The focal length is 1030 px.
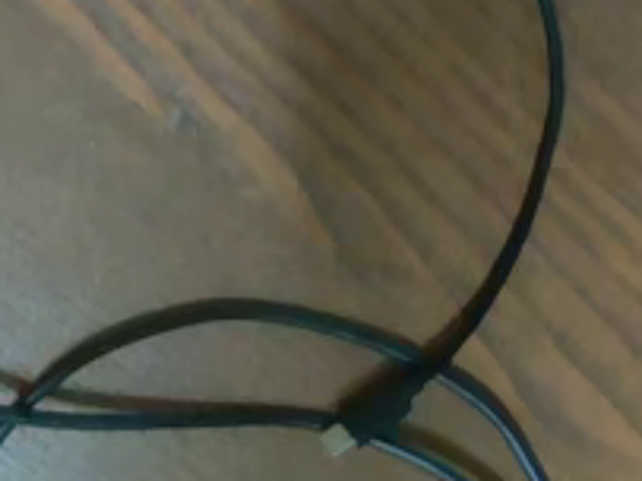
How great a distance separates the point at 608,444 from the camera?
1.046ft

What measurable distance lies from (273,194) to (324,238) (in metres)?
0.020

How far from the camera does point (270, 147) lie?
0.298m

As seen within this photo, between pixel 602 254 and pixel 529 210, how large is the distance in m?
0.028

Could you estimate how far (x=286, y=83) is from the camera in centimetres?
29.9

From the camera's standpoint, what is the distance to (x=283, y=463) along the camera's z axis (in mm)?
297

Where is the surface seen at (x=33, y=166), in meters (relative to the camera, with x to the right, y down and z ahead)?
(-0.079, -0.020, 0.283)

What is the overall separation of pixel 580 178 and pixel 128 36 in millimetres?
141

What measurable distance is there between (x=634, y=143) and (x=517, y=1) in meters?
0.057

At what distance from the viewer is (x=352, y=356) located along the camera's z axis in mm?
302

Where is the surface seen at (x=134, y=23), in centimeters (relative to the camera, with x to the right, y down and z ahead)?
(-5.2, -6.0, 29.0)

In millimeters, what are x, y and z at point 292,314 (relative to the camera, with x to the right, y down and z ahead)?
(-8, 22, 297)

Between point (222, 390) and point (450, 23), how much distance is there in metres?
0.127

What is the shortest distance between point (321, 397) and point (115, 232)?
0.076 metres

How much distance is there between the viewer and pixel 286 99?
0.981 feet

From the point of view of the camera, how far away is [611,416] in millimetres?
319

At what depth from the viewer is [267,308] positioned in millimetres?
296

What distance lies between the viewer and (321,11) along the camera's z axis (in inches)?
11.88
